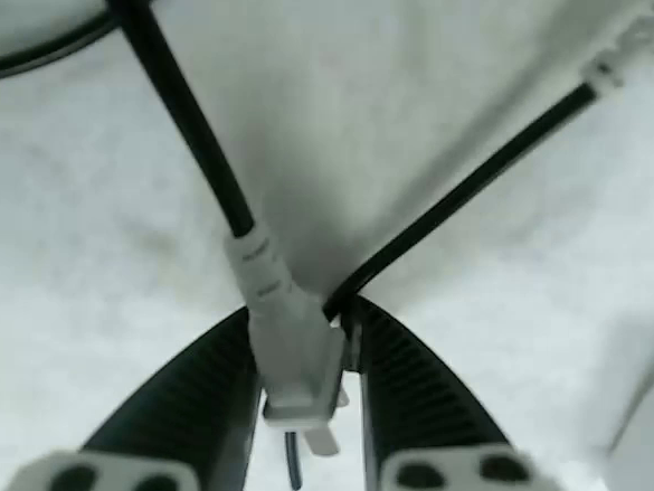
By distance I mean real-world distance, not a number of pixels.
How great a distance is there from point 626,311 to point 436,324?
0.046m

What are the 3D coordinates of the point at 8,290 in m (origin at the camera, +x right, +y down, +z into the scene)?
(-0.073, 0.010, 0.115)

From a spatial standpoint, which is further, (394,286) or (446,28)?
(394,286)

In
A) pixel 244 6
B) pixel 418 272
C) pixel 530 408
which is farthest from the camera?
pixel 530 408

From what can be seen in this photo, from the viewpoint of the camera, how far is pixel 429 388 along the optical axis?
97mm

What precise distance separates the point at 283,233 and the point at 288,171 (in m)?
0.014

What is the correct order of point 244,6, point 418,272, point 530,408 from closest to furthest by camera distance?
point 244,6
point 418,272
point 530,408

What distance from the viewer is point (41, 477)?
0.233 feet

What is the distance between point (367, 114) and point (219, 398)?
0.062m

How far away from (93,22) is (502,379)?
0.124 meters

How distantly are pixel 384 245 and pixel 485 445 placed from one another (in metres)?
0.048

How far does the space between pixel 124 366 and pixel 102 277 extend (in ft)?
0.085

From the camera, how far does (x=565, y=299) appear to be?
0.408 ft

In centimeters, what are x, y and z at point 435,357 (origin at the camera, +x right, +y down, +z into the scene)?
(2.2, 2.3, 10.6)

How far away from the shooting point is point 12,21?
0.091 metres

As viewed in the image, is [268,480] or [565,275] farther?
[268,480]

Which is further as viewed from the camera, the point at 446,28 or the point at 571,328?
the point at 571,328

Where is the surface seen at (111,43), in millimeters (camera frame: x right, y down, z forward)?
(-40, -38, 93)

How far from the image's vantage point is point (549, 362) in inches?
5.24

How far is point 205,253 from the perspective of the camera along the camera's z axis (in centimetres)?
11.4

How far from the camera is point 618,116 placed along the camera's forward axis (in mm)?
105

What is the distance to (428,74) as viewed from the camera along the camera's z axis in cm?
10.0

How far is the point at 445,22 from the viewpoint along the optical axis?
9.6 centimetres
